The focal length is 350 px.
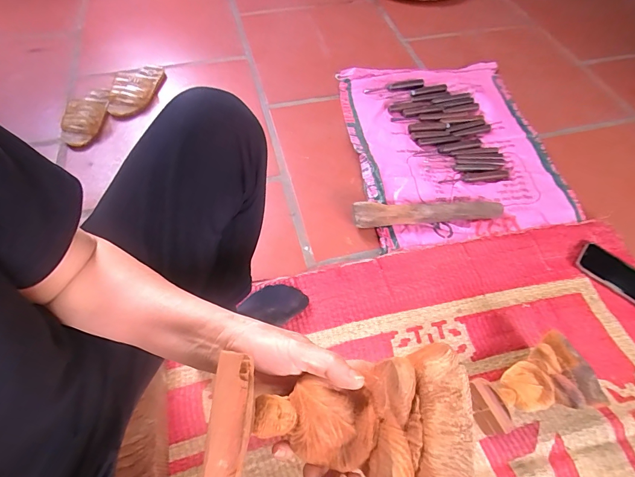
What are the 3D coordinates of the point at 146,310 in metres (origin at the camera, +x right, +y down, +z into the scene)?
(-0.156, 0.065, 0.320)

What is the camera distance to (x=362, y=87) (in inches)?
38.95

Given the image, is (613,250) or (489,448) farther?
(613,250)

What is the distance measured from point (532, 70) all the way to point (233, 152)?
3.811 feet

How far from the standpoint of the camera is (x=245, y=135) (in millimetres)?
356

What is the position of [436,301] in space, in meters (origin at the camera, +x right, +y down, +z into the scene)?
(0.228, 0.121, 0.673)

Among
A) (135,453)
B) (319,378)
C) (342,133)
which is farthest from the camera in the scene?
(342,133)

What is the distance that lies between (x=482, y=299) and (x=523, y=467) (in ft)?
0.880

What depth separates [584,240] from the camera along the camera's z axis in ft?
2.390

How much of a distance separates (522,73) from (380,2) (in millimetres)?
519

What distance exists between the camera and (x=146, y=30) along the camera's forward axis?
50.82 inches

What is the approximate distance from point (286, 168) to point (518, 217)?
536mm

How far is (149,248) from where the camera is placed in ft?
1.191

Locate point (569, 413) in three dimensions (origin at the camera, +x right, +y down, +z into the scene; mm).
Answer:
(409, 284, 571)

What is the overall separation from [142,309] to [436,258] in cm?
56.5

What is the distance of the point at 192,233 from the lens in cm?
36.0

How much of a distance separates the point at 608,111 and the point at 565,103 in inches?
4.84

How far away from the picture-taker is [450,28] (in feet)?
3.725

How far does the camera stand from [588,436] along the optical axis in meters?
0.555

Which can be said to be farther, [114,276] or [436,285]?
[436,285]

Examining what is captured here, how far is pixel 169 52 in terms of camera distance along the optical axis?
1212 millimetres

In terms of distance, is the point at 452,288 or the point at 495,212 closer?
the point at 452,288

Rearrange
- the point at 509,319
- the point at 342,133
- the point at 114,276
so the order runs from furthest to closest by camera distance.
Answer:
the point at 342,133
the point at 509,319
the point at 114,276
